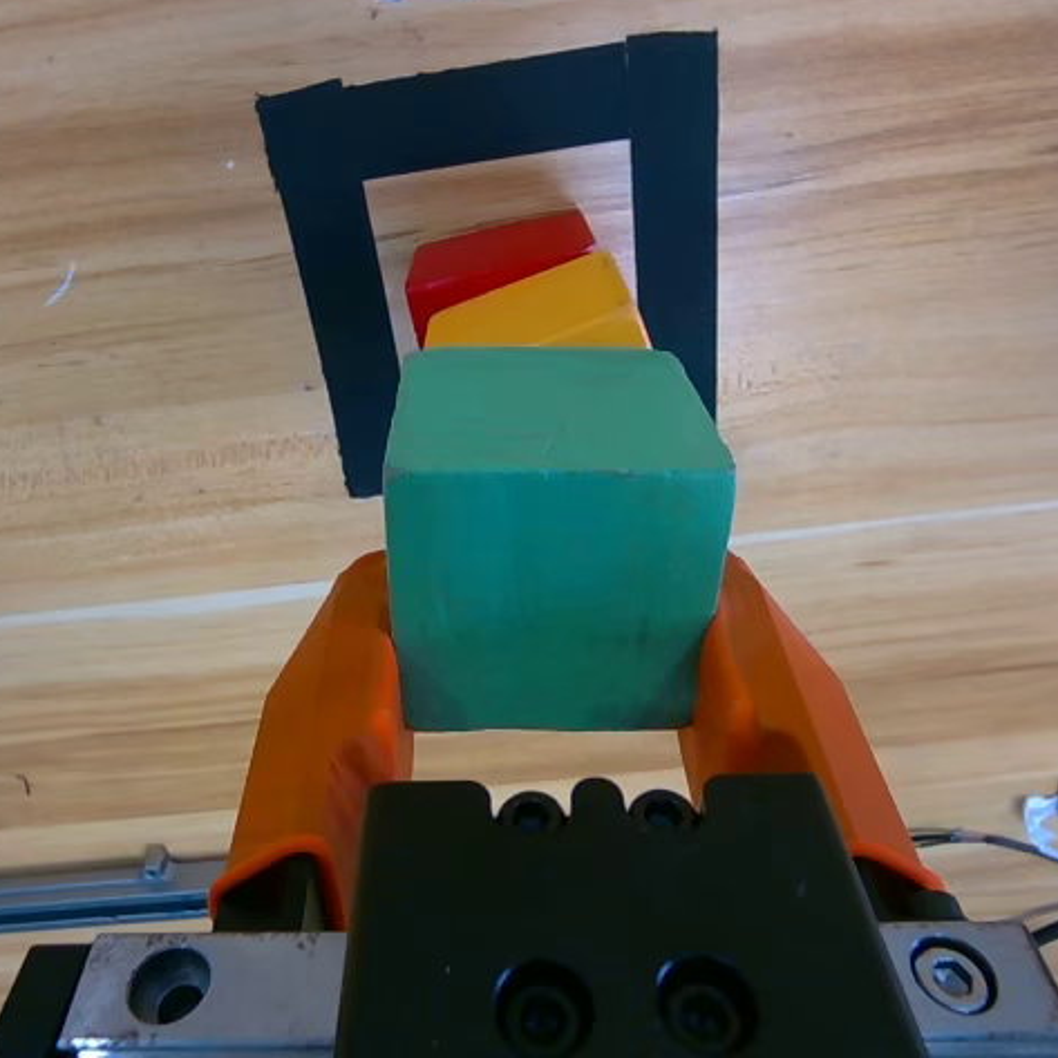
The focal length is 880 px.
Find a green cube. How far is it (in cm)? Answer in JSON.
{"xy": [558, 533], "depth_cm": 10.1}
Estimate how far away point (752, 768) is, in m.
0.099
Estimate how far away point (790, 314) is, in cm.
22.1
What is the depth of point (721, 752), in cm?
10.4
